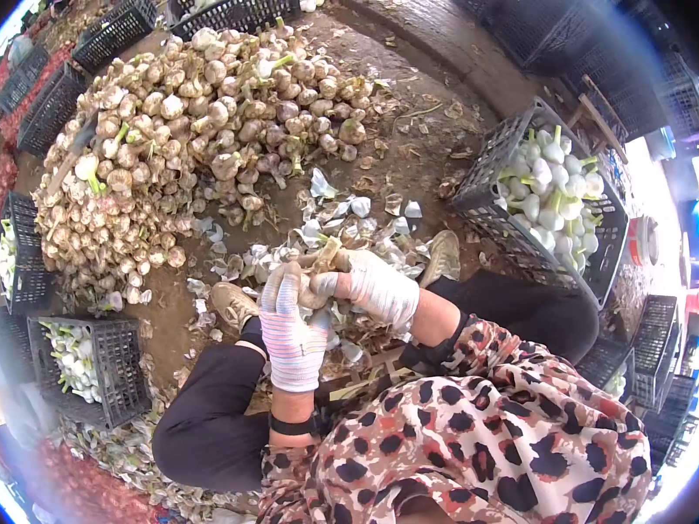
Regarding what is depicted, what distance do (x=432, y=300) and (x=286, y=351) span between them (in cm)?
18.7

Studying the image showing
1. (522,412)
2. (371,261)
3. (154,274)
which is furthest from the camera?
(154,274)

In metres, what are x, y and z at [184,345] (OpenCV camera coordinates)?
(-0.484, 0.244, 0.654)

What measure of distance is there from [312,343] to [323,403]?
141mm

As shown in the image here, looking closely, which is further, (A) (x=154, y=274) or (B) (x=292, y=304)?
(A) (x=154, y=274)

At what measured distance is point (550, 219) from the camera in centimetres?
50.4

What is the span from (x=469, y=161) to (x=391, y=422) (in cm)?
74.3

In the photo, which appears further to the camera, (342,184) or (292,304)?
(342,184)

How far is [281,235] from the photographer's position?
69.0 centimetres

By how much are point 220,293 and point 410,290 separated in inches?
19.92

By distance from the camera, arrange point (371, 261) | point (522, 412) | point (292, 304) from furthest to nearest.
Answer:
point (371, 261)
point (292, 304)
point (522, 412)

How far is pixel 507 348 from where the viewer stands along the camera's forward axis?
29.5 cm

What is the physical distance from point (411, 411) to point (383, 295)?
0.448 feet

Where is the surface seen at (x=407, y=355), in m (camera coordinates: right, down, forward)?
(0.084, 0.132, 0.362)

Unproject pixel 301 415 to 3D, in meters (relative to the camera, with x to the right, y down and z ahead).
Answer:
(-0.061, 0.199, 0.305)

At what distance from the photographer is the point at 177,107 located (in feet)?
1.439

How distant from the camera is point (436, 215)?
73.3 cm

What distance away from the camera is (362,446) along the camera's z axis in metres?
0.237

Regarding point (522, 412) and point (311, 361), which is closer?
point (522, 412)

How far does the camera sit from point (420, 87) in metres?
0.730

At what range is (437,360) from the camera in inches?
13.12

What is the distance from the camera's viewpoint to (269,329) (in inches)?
12.10

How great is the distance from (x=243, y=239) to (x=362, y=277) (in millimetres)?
492
